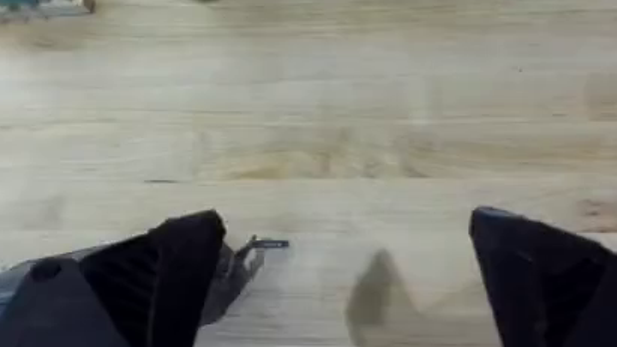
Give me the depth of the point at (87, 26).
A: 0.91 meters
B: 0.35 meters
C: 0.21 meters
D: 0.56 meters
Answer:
D
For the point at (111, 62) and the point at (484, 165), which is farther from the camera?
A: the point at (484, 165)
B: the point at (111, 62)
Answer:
B
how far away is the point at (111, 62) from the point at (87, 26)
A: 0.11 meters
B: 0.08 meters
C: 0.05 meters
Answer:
C
